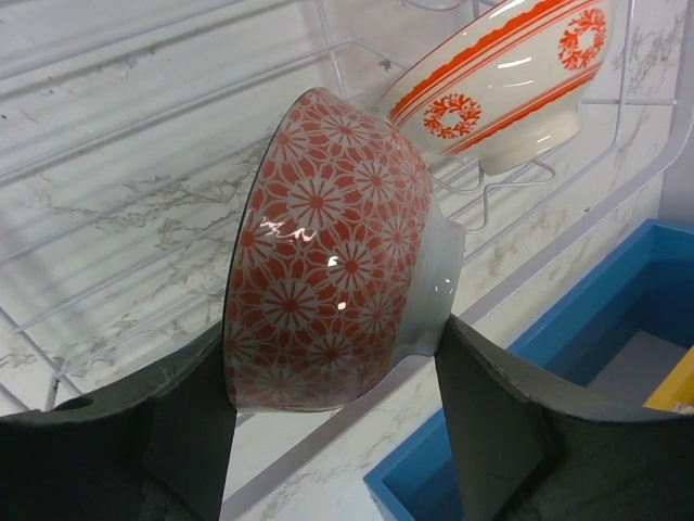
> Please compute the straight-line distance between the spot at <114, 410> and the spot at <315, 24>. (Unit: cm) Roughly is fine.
22 centimeters.
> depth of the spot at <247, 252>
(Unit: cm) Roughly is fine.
10 centimeters.
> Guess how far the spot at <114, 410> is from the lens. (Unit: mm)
68 millimeters.
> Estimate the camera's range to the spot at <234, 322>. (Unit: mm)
104 millimeters.
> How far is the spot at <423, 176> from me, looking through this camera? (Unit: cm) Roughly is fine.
13 centimeters.
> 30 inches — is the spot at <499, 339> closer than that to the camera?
Yes.
